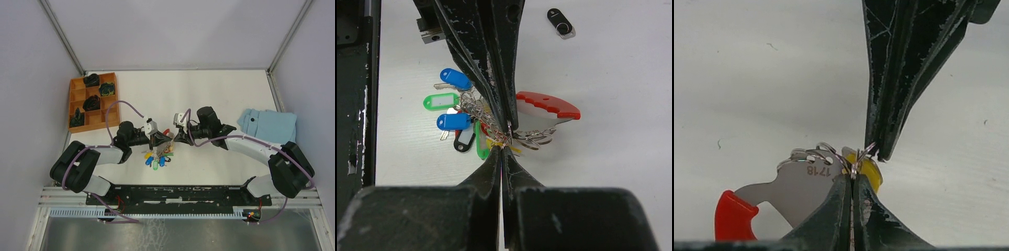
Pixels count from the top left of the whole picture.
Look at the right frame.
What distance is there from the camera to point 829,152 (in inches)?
5.99

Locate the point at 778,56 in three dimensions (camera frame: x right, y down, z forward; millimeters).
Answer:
(-68, -76, 365)

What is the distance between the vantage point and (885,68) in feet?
0.42

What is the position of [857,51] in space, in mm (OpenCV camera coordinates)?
(19, -82, 371)

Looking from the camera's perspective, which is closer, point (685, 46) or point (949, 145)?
point (949, 145)

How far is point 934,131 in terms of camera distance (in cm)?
30.5

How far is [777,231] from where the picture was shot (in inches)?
9.73

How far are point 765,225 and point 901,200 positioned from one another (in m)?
0.11

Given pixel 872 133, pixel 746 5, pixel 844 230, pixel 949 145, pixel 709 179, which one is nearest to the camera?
pixel 844 230

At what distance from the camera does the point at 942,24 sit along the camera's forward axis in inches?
4.41

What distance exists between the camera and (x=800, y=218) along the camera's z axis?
0.525 ft

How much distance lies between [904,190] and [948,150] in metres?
0.06

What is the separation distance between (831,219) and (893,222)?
0.057 feet

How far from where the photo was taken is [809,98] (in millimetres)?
328

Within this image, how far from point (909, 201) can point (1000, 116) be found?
13.6 centimetres

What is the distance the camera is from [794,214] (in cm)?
16.1

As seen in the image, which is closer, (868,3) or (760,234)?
(868,3)
